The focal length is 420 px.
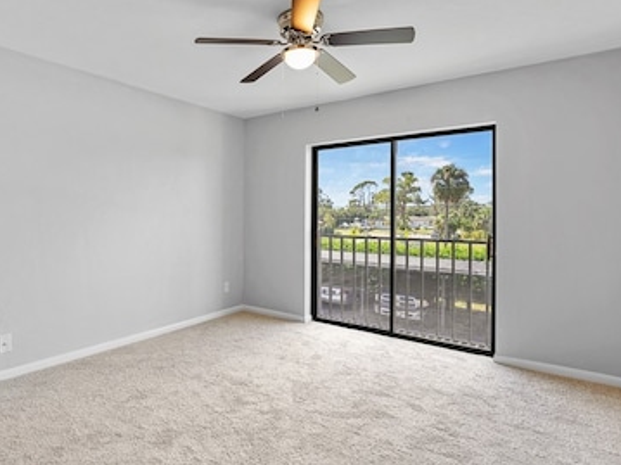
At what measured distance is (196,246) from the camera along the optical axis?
458 cm

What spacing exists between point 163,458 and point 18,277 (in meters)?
1.83

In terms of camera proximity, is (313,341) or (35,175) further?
(313,341)

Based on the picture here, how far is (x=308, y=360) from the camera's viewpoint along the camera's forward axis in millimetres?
3695

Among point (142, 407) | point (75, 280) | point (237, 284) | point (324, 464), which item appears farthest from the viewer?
point (237, 284)

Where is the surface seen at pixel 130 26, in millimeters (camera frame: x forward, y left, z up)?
(2497, 1163, 1323)

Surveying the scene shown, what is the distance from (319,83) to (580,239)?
94.0 inches

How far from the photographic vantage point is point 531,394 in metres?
3.32

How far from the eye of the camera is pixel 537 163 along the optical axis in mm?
3780

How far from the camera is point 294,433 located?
8.14ft

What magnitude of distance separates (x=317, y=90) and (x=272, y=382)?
266cm

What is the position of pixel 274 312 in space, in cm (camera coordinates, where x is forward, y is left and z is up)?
(509, 49, -94)

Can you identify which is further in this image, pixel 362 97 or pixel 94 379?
pixel 362 97

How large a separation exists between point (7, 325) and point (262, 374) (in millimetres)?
1944

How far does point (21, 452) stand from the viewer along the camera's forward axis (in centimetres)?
200

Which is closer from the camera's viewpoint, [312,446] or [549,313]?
[312,446]

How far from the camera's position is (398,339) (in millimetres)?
4444

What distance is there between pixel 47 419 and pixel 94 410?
0.27 metres

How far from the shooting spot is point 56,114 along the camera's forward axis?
3.08m

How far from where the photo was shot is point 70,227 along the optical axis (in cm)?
323

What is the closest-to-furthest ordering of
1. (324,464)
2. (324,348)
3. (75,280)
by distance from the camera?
1. (324,464)
2. (75,280)
3. (324,348)

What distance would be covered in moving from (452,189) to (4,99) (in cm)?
393

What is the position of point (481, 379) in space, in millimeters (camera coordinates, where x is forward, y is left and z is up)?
(3536, -1215, -1089)
